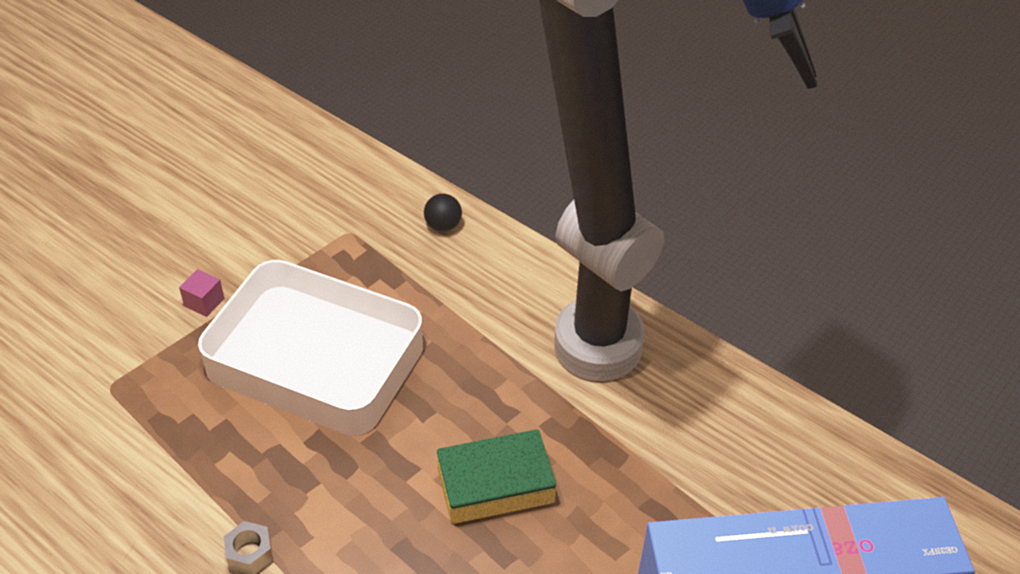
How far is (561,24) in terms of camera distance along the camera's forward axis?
2.798 feet

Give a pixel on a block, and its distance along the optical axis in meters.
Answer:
(202, 292), 1.235 meters

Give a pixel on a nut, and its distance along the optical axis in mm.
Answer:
(245, 536), 1066 mm

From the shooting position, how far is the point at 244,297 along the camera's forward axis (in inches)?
48.60

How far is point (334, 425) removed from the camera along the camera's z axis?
1150 millimetres

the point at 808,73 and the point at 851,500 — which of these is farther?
the point at 808,73

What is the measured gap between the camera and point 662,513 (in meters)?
1.100

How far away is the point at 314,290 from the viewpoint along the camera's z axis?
125.9 cm

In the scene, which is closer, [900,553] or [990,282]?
[900,553]

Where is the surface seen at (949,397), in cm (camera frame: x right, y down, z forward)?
(76.5, 19.2, 208.9)

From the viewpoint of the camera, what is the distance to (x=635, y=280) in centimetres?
111.4

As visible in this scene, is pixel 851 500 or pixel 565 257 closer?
pixel 851 500

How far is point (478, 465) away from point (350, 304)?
0.828ft

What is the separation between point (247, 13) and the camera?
9.247ft

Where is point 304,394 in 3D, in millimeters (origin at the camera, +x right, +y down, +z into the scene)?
(-194, 101, 1133)

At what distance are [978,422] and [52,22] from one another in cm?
159.2

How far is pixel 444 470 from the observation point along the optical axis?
1.090m

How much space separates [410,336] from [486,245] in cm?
15.6

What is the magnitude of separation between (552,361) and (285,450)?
0.280 m
